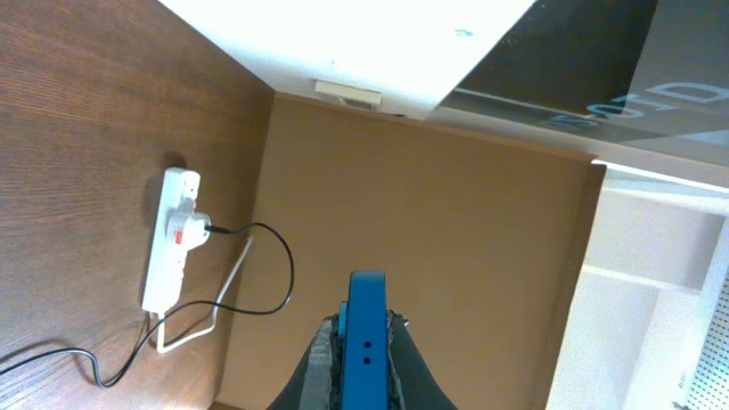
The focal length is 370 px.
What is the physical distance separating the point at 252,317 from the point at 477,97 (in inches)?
29.73

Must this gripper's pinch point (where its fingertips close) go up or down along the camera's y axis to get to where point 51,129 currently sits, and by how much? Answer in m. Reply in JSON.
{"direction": "up", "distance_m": 0.101}

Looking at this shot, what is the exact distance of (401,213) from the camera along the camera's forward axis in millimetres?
911

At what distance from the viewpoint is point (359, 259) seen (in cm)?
92.4

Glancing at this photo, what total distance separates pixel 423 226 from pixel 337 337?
2.750 feet

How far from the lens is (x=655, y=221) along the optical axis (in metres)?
1.669

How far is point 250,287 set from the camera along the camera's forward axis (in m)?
0.950

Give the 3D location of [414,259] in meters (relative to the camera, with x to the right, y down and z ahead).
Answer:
(0.119, 0.131, 0.912)

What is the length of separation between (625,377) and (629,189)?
3.880 ft

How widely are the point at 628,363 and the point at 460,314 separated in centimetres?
173.5

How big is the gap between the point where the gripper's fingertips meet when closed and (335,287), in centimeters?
85.8

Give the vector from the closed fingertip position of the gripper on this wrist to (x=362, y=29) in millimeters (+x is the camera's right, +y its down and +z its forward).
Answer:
(-2, -220, 292)

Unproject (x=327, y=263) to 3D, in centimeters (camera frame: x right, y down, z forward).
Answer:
(-9.6, 14.5, 93.2)

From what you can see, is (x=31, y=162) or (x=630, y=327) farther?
(x=630, y=327)

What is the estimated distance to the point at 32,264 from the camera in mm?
328

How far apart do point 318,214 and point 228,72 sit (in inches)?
16.07

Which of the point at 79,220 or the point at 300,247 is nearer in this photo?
the point at 79,220

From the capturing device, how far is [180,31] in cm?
47.2

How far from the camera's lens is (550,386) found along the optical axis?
34.79 inches

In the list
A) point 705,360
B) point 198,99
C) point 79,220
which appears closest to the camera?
point 79,220

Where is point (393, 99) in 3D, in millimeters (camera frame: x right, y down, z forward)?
(55, -208, 727)

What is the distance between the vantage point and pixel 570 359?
2.270m

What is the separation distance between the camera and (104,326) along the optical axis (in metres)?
0.443

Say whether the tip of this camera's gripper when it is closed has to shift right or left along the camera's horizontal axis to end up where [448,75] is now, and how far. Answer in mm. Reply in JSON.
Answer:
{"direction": "right", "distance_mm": 115}

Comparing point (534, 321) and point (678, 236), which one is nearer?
point (534, 321)

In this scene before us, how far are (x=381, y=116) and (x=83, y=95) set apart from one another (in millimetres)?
645

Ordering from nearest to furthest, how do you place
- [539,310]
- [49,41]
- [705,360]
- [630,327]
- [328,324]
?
[328,324] < [49,41] < [539,310] < [705,360] < [630,327]
